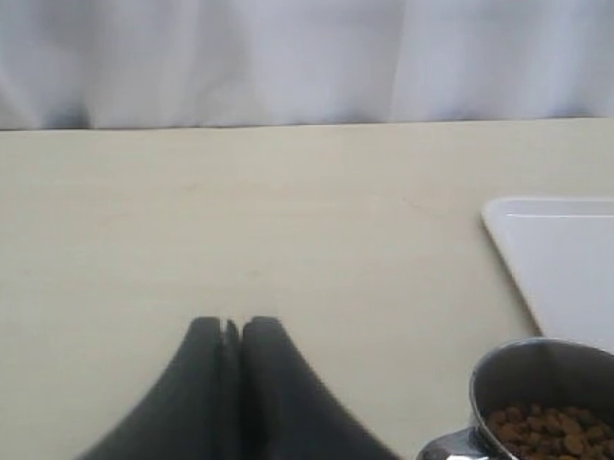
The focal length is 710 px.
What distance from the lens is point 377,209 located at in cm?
54.2

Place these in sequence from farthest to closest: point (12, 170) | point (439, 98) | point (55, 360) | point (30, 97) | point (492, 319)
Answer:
point (439, 98)
point (30, 97)
point (12, 170)
point (492, 319)
point (55, 360)

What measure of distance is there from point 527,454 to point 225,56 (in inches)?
17.25

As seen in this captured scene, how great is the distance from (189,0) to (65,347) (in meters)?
0.328

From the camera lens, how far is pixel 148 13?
0.592 meters

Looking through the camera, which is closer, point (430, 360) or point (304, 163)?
point (430, 360)

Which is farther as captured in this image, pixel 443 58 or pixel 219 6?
pixel 443 58

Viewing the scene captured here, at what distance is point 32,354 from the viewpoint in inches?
15.35

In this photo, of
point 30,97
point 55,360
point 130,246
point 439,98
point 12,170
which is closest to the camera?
point 55,360

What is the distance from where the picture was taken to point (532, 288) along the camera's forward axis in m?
0.466

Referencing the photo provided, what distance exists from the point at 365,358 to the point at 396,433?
53mm

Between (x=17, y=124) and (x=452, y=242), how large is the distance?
40.3cm

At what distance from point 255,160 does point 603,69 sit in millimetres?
335

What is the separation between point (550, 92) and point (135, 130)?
0.388 m

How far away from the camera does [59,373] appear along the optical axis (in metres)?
0.379

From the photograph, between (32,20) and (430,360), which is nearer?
(430,360)

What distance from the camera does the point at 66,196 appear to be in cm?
53.8

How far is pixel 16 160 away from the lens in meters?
0.585

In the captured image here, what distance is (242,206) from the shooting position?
0.537m

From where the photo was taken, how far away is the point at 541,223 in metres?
0.537

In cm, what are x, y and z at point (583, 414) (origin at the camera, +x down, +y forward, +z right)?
(7.8, 31.4, 11.5)

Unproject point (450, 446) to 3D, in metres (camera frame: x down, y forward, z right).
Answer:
(0.079, 0.270, 0.052)

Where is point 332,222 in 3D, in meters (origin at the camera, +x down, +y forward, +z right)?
(-0.006, 0.526, 0.019)
